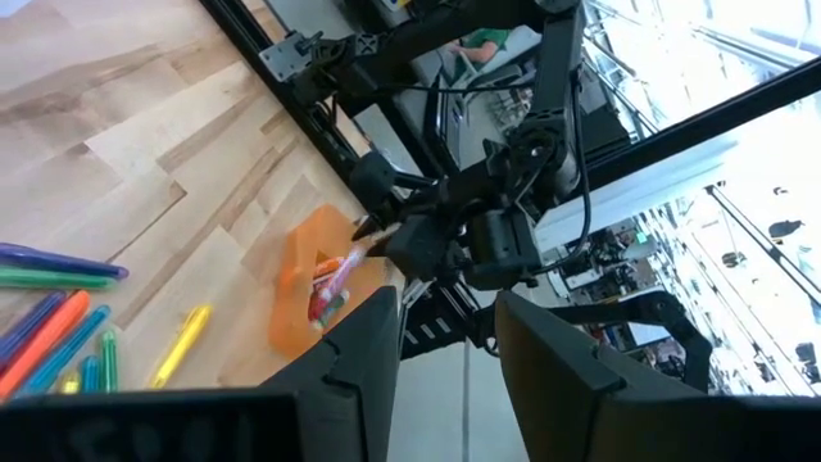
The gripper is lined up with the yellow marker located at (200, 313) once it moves 0.205 meters to the left and 0.139 meters down.
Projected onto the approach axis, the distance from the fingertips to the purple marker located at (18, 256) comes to 0.157 meters.
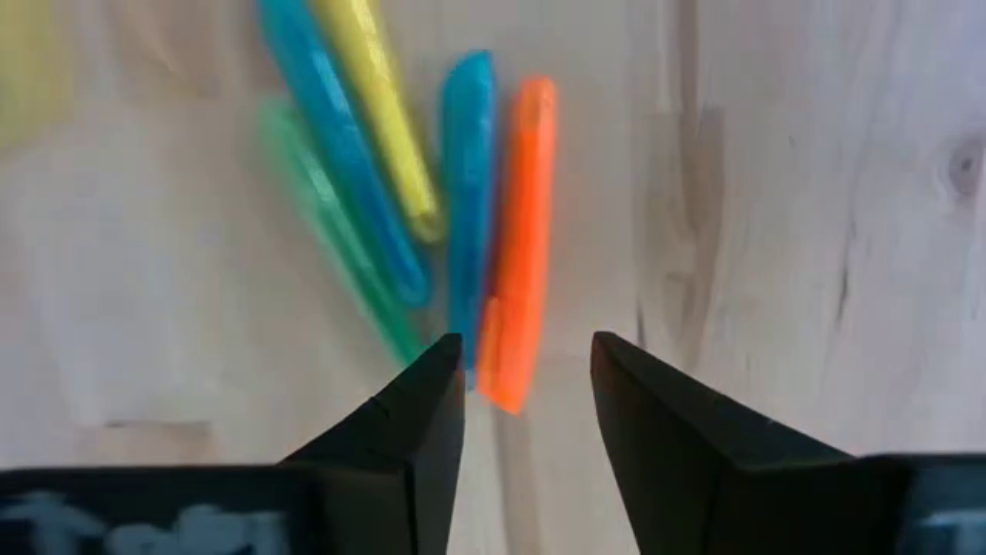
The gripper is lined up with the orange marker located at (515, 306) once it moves 0.004 meters to the left and 0.001 meters up.
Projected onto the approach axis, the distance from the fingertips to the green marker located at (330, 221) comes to 0.034 meters.
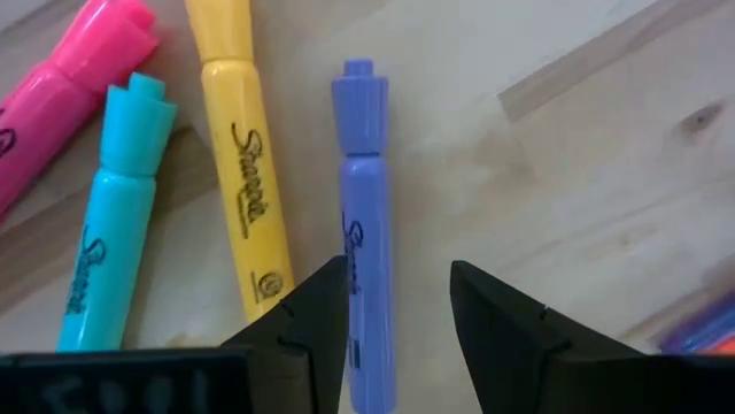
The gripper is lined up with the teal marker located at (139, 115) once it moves 0.076 meters to the left and 0.045 meters up.
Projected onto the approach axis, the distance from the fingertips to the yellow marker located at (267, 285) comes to 0.005 meters.
